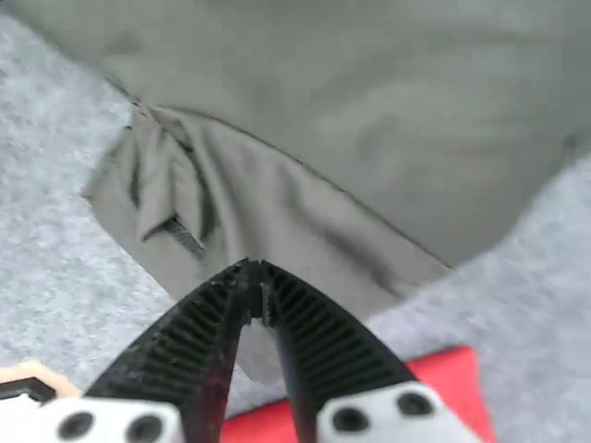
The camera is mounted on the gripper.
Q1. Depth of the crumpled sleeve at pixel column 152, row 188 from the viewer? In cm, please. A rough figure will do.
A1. 17 cm

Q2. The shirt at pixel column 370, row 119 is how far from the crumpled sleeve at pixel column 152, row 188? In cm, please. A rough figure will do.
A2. 9 cm

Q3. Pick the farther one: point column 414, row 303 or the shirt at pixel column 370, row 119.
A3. point column 414, row 303

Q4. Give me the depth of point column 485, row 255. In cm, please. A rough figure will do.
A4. 18 cm

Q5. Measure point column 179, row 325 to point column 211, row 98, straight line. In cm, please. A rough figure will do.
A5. 9 cm

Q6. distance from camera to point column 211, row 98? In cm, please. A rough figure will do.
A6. 15 cm

